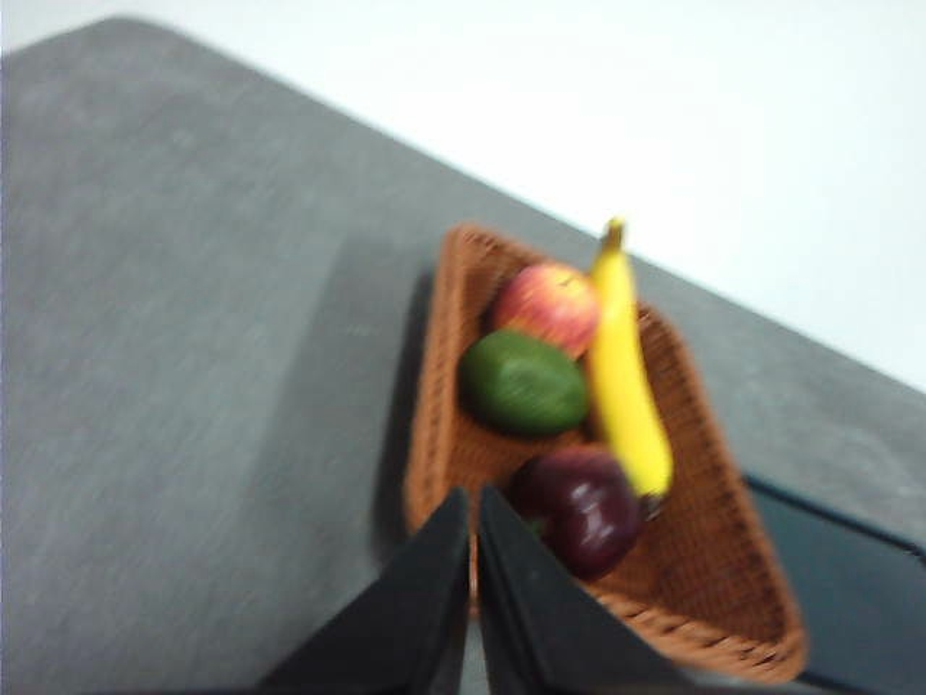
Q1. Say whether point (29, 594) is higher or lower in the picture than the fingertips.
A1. Point (29, 594) is lower in the picture.

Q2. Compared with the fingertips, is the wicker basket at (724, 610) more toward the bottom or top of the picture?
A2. The wicker basket at (724, 610) is nearer the bottom of the picture than the fingertips.

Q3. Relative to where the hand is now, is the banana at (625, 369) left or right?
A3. Right.

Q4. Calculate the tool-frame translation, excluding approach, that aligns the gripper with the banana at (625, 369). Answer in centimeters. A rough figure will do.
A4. Shift 10 centimeters right and 9 centimeters down.

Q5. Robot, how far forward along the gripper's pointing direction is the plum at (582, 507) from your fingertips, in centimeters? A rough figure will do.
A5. Approximately 15 centimeters.

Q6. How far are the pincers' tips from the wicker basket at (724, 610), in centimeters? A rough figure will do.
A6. I estimate 25 centimeters.

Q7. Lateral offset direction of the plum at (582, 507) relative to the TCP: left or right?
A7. I'm going with right.

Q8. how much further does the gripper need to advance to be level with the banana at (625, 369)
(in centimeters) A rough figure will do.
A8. Looks like 29 centimeters.

